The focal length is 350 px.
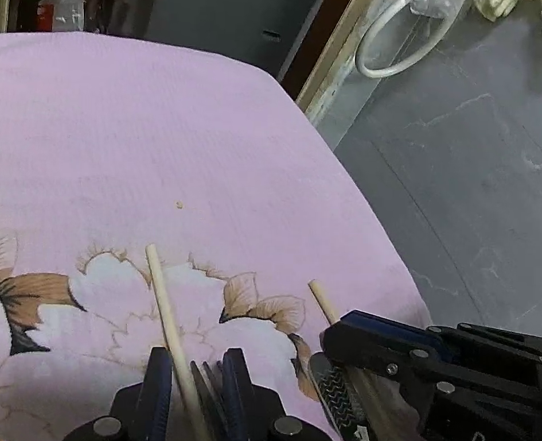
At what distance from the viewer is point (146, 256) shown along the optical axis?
0.144 metres

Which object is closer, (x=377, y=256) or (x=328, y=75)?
(x=377, y=256)

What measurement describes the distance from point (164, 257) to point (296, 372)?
0.077 meters

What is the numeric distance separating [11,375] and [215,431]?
75 millimetres

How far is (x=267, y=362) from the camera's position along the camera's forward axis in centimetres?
13.9

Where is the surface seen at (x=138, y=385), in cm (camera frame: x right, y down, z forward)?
(-3.6, 4.7, 8.7)

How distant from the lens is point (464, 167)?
0.634m

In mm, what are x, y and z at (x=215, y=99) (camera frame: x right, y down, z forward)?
(-41, -97, 270)

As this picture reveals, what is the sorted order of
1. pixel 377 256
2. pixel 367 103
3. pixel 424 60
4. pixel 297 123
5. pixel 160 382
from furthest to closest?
pixel 367 103, pixel 424 60, pixel 297 123, pixel 377 256, pixel 160 382

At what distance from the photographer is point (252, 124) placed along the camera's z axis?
0.881 ft

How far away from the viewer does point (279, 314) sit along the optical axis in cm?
15.9

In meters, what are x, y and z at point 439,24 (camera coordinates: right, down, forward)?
(0.368, -0.410, 0.593)

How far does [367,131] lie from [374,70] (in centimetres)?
18.8

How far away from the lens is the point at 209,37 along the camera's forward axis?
95.0 cm

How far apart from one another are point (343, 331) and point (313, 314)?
21 millimetres

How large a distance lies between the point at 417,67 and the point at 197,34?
0.609m

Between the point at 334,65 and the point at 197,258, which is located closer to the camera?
the point at 197,258

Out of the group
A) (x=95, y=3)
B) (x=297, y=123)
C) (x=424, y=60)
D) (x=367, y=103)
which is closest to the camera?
(x=297, y=123)

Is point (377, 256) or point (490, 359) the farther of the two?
point (377, 256)

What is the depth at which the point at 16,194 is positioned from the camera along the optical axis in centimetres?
12.9

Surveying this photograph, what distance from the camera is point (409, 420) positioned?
0.491ft

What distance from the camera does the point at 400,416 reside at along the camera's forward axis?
0.490 ft

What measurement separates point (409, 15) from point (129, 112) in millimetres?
699
